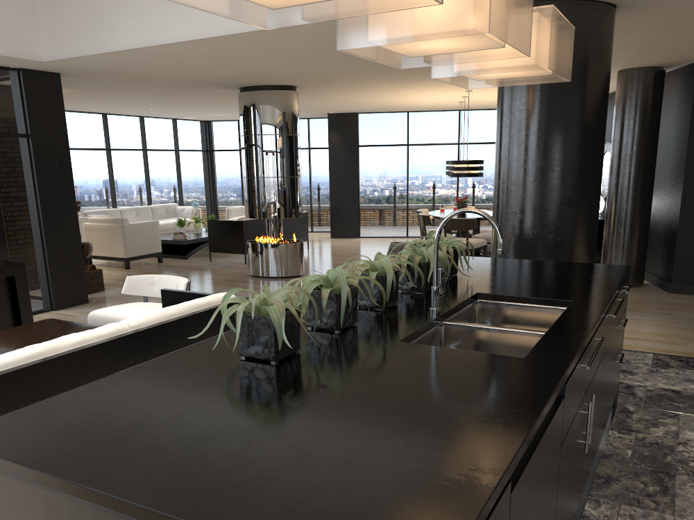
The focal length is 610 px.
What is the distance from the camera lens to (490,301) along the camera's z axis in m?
2.81

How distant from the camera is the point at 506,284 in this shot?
3.01m

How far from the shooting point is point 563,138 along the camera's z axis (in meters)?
4.57

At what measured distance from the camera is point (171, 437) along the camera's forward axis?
1342mm

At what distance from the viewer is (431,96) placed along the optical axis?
34.8 ft

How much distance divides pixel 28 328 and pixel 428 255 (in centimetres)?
340

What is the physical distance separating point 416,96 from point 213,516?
1014 cm

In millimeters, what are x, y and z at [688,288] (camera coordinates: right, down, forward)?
(4243, 362, 7617)

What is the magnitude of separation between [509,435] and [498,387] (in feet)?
0.97

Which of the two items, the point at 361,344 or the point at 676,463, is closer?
the point at 361,344

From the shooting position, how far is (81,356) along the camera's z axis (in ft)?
10.3

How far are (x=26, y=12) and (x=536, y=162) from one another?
524 centimetres

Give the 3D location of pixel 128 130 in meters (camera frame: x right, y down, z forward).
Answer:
(-4.64, -2.75, 13.37)

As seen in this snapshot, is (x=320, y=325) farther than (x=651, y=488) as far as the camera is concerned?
No

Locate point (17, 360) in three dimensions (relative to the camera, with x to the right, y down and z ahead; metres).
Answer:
(-1.58, 0.48, 2.90)

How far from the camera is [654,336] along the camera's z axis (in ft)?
19.1

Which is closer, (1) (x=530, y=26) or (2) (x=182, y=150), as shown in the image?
(1) (x=530, y=26)

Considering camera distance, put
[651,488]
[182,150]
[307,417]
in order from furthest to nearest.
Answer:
[182,150], [651,488], [307,417]

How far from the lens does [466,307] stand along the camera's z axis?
8.85 feet

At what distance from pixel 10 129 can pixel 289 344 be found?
6.48 metres

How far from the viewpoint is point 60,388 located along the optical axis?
305 centimetres

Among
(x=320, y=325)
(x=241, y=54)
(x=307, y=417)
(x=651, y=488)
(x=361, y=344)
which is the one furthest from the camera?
(x=241, y=54)

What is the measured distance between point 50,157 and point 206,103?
4.35m
